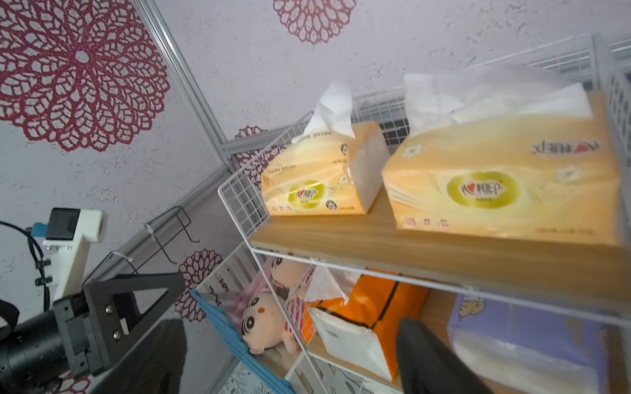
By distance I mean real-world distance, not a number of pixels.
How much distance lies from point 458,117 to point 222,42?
0.569 m

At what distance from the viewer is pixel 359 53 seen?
505mm

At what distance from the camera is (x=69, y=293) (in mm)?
281

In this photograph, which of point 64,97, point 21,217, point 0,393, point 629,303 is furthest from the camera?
point 64,97

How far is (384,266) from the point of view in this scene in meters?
0.239

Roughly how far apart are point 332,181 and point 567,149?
0.571 ft

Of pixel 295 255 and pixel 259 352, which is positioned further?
pixel 259 352

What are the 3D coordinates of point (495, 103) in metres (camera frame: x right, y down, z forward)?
(0.133, -0.066, 0.230)

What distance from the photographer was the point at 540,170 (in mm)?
175

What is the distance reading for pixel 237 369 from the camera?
0.753 meters

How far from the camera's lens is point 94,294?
0.249 metres

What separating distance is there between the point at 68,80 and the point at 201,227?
17.04 inches

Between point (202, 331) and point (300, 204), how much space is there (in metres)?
0.658

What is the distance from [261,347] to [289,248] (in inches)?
17.01

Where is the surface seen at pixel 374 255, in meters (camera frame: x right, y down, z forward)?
(0.046, 0.042, 0.247)

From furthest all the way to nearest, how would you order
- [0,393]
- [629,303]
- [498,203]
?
[0,393] → [498,203] → [629,303]

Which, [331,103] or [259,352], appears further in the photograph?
[259,352]

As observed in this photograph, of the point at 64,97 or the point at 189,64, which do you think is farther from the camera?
the point at 189,64

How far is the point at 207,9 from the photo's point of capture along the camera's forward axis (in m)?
0.596

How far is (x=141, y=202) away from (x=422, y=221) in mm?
654

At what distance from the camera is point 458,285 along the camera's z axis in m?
0.210

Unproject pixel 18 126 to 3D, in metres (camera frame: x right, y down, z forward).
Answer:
(-0.549, -0.121, 0.492)

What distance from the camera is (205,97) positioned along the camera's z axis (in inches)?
29.95
